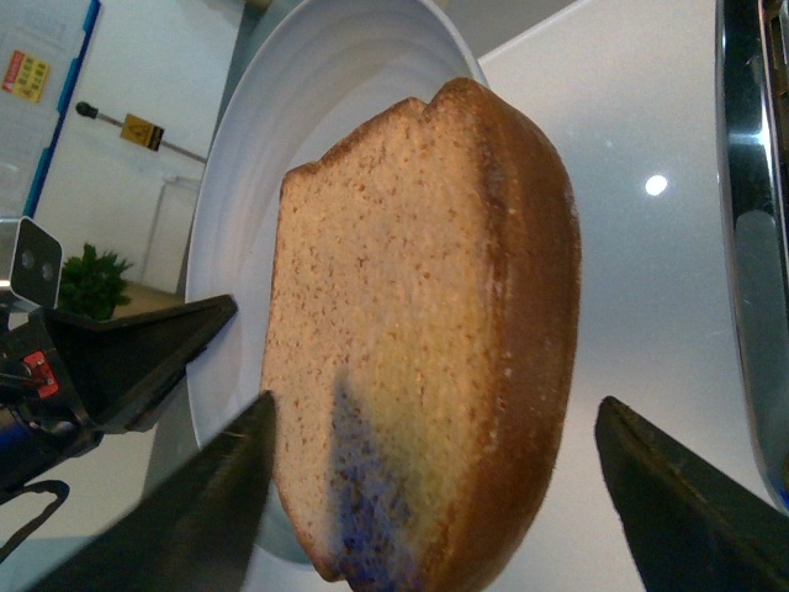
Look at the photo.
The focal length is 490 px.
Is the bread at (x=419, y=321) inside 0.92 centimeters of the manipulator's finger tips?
No.
